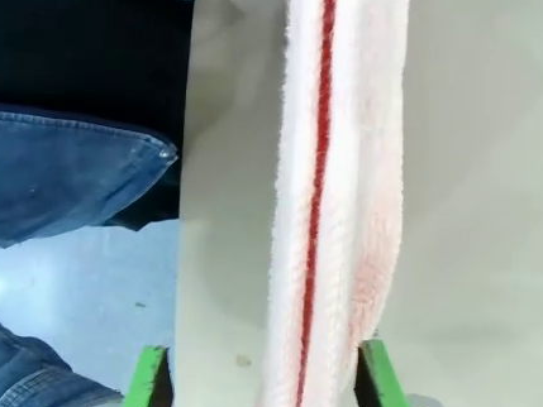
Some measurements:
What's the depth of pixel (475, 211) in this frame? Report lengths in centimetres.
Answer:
45 cm.
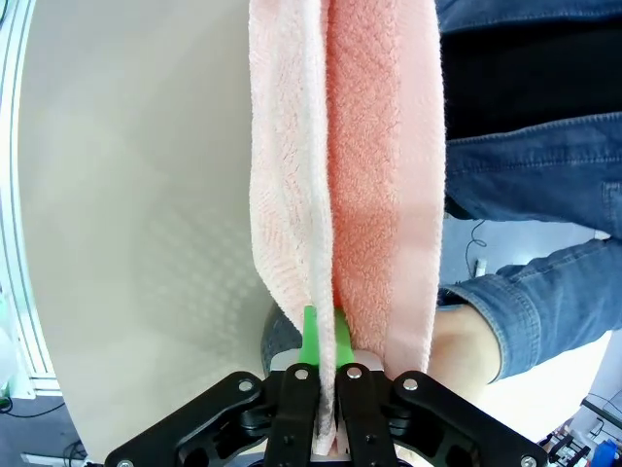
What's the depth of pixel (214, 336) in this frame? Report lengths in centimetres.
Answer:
51 cm.
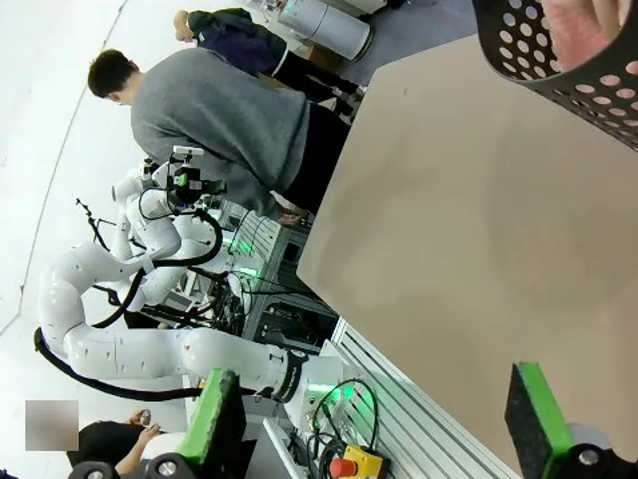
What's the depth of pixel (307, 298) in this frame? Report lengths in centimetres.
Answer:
229 cm.
